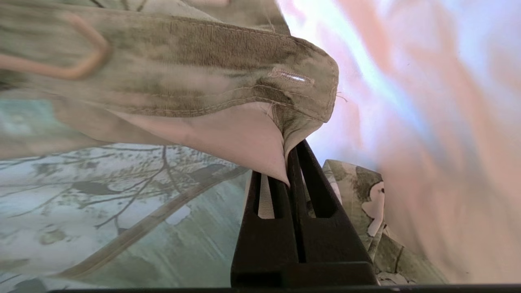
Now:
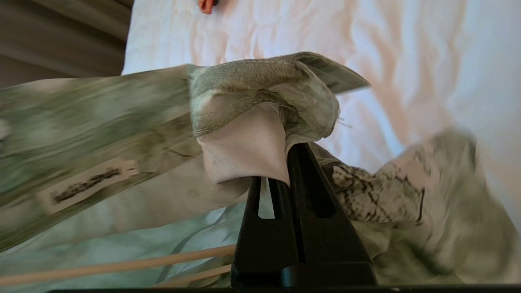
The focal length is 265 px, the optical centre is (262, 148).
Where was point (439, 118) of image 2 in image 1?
[425, 23]
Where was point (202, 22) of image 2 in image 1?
out of view
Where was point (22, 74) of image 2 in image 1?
out of view
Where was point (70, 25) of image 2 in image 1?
out of view
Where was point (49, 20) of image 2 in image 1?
out of view
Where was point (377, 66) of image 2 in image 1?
out of view
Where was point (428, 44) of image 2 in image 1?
out of view
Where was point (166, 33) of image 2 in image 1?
out of view
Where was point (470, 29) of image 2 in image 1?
out of view
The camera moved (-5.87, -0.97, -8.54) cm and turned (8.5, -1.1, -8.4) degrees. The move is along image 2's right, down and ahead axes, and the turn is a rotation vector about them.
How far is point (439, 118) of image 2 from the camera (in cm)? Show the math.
In image 1: (425, 23)
Lens distortion: small
Without the rotation = (425, 23) rotated by (-8.5, 1.1, 8.4) degrees = (437, 91)
Parallax in y = 91 - 118 = -27 px
Pixels from centre = 91 - 148 = -57 px
Depth = (focal length * move down - pixels from centre * move ahead) / parallax = (265 * (-0.97) - (-57) * (-8.54)) / (-27) = (-257.05 - 486.78) / (-27) = -743.83 / (-27) = 27.5 cm
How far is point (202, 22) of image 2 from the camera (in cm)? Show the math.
In image 1: out of view, so can't triangulate
Depth by eye ~ 58.0 cm
